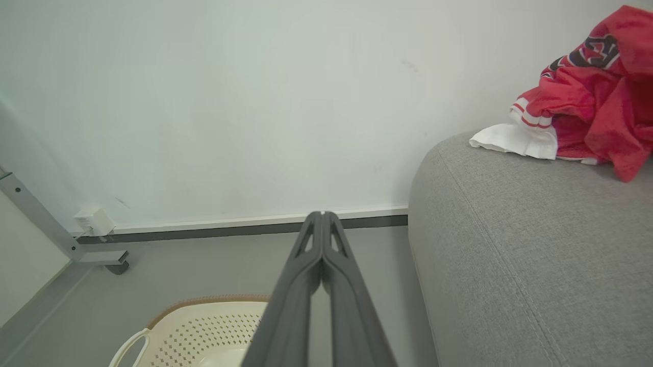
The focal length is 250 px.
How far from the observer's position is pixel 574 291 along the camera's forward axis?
0.180m

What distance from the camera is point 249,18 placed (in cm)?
46.6

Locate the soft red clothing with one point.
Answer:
(597, 102)

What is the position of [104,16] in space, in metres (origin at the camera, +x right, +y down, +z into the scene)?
(-0.460, -0.389, 0.479)

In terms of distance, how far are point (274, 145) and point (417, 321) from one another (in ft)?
1.707

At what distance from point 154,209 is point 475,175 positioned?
0.894 m

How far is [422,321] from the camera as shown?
0.507 metres

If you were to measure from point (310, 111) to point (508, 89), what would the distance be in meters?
0.421

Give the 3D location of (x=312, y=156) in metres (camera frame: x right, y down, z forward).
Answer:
(-0.033, -0.120, 0.632)

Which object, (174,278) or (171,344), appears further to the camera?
(174,278)

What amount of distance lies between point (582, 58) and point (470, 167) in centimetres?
16.6

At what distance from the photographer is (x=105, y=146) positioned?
2.196 feet

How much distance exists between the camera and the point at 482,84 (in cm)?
49.5

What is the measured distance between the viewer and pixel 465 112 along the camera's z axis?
532 millimetres

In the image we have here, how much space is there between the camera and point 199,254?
789 millimetres

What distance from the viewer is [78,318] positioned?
66.0cm

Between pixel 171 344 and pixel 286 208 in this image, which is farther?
pixel 286 208
